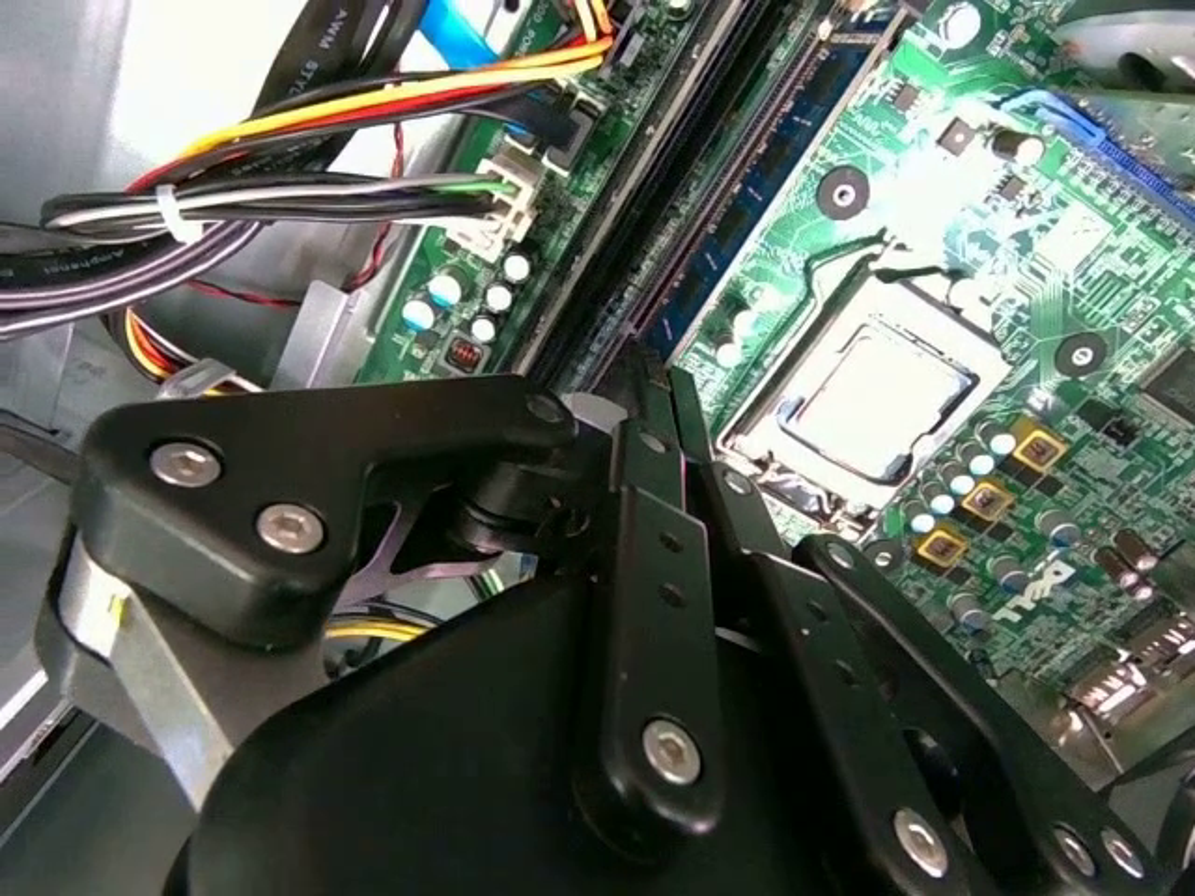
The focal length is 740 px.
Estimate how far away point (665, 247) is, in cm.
17.5
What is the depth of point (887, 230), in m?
0.173
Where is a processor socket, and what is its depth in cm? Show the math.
Location: (889, 372)
Endpoints: (787, 481), (943, 302)
Span in the image = sqrt((943 - 787)^2 + (481 - 302)^2) = 237 px
Physical span: about 6.0 cm
Distance from the camera = focal length * physical span / span in the image = 740 * 6.0 / 237 = 18.7 cm
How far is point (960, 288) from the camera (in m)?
0.175
